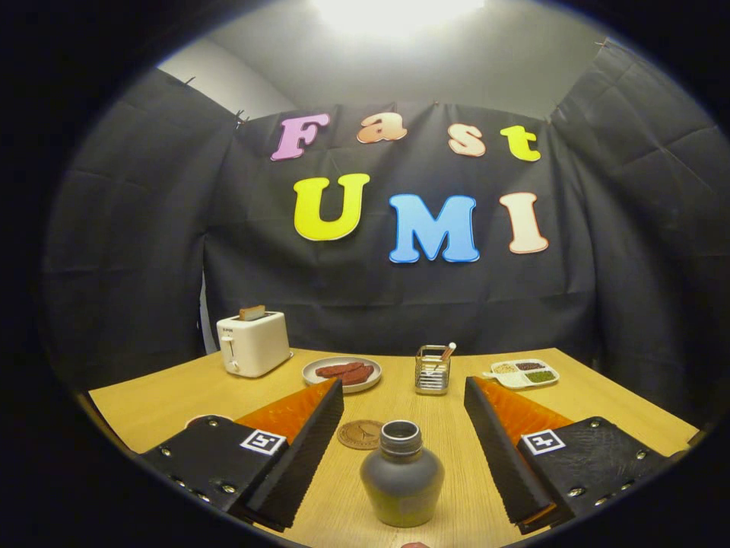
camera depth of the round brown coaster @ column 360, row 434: 30 centimeters.
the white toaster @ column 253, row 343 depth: 57 centimeters.
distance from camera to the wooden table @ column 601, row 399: 23 centimeters.
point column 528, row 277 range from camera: 68 centimeters.
